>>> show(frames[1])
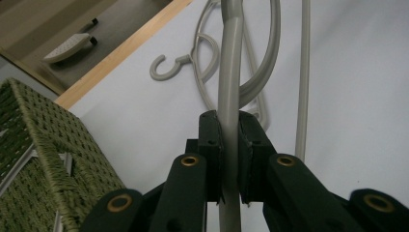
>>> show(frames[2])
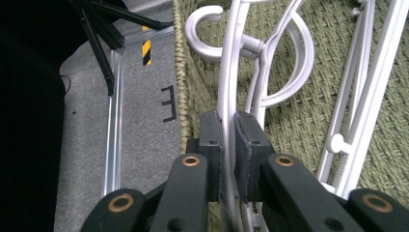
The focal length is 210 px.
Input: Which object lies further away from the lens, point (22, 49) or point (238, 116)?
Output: Looks like point (22, 49).
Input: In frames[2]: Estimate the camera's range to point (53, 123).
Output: 95.8 cm.
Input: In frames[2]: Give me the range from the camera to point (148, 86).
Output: Estimated at 108.1 cm.
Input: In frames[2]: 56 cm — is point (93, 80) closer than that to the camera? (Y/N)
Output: N
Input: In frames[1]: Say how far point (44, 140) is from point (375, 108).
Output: Looks like 36.5 cm.
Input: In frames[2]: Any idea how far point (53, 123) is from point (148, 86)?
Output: Roughly 46.8 cm.
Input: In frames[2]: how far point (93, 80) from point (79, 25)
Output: Best guess: 28.3 cm.
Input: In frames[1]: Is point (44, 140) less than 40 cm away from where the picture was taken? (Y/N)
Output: Y
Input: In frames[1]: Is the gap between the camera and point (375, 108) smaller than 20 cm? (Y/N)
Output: N
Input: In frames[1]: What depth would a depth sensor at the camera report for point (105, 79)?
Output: Depth: 42.0 cm.
